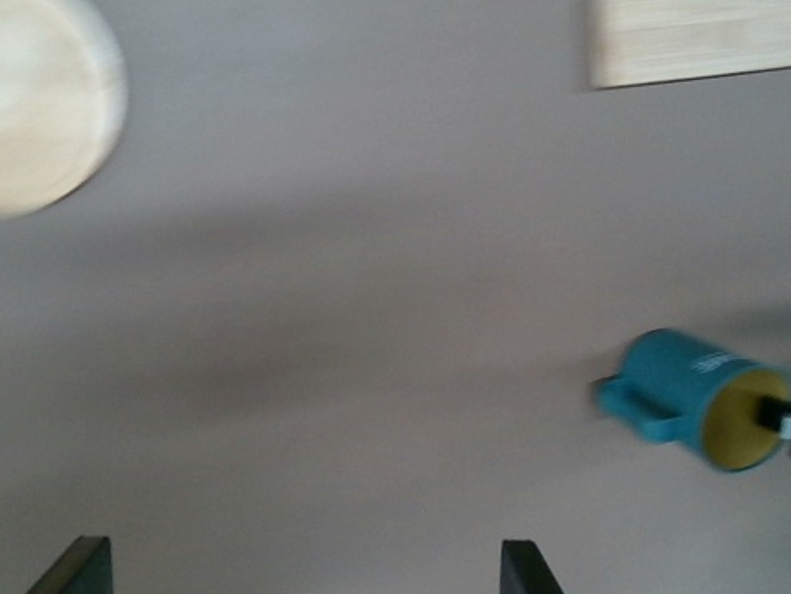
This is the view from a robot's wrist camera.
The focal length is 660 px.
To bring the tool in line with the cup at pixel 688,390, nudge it right.
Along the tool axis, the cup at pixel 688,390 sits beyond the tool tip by 11.2 in.
